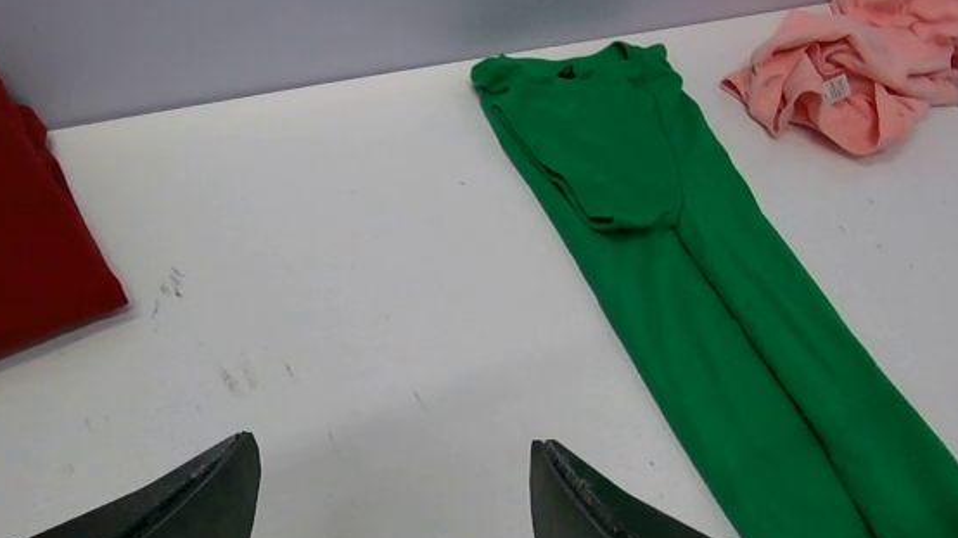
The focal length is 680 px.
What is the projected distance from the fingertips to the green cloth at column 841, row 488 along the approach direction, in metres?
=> 0.151 m.
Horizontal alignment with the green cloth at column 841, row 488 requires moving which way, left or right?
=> Right.
